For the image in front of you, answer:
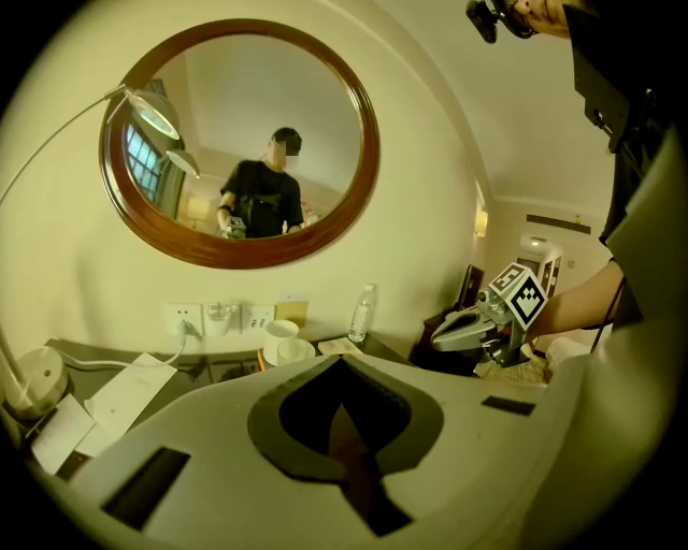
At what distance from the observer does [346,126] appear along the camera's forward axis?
42.2 cm

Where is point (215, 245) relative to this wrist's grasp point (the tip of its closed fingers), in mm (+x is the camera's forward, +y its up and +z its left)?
(190, 112, 274)

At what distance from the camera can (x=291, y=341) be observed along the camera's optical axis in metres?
0.358

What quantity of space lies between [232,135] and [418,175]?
80.5 centimetres

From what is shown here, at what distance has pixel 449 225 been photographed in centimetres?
107.2

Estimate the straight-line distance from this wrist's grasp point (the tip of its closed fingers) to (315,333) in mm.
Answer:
470

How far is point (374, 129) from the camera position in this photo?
468 millimetres

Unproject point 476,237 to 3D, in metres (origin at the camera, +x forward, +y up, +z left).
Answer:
(1.839, 0.484, -1.919)

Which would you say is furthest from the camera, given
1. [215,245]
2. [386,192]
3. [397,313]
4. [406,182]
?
[397,313]

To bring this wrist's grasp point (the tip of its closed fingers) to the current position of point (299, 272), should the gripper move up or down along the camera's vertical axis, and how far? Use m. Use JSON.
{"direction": "up", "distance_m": 0.054}

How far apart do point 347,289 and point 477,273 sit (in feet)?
4.754

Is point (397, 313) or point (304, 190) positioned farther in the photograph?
point (397, 313)

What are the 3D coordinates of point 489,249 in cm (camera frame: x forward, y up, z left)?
(261.9, 47.1, -309.9)

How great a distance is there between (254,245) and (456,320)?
1.477 ft

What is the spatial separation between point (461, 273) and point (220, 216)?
82.65 inches

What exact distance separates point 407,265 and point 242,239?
29.10 inches

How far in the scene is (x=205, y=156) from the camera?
0.831ft

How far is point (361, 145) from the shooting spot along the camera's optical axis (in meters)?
0.471

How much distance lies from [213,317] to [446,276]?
1.526 meters

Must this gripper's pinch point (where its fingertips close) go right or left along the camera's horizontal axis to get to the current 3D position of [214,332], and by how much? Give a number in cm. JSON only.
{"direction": "left", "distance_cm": 28.6}

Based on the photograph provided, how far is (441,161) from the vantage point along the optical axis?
838mm

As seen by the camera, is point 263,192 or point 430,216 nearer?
point 263,192

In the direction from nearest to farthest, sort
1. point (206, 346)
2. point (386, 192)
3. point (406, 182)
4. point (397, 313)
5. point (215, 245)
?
point (215, 245)
point (206, 346)
point (386, 192)
point (406, 182)
point (397, 313)

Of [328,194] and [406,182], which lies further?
[406,182]

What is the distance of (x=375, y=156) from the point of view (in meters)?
0.499

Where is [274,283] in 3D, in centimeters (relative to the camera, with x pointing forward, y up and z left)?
(42.3, -2.9, 17.4)

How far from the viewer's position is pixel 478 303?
239mm
